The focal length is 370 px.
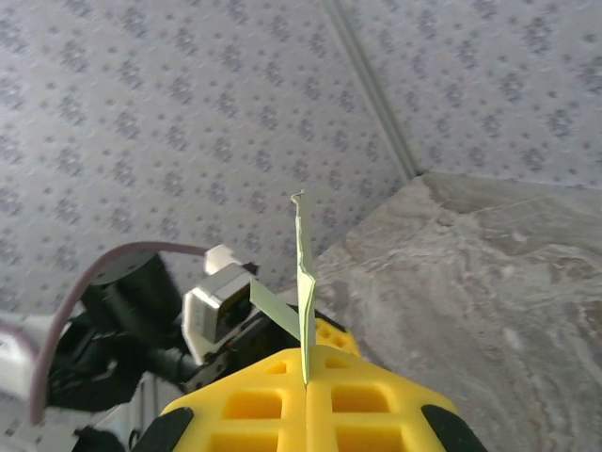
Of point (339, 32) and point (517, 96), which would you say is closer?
point (517, 96)

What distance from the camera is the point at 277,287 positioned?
814 millimetres

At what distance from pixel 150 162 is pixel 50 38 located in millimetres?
242

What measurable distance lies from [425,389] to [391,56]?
30.32 inches

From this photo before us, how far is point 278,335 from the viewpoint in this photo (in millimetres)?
297

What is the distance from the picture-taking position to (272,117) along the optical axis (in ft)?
2.47

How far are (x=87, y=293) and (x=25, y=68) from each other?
1.656 ft

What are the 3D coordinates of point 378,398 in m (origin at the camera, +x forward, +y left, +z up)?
(0.071, -0.015, -0.033)

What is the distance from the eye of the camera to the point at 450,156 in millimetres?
770

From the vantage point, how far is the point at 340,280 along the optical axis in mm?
680

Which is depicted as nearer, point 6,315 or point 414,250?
point 6,315

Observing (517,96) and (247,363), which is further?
(517,96)

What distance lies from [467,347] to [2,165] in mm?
745

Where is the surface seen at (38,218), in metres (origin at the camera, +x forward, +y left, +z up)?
(0.629, 0.457, 0.013)

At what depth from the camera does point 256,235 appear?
2.593 feet

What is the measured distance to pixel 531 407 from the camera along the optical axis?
34.7 cm

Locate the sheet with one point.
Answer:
(303, 254)

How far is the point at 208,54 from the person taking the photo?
684mm
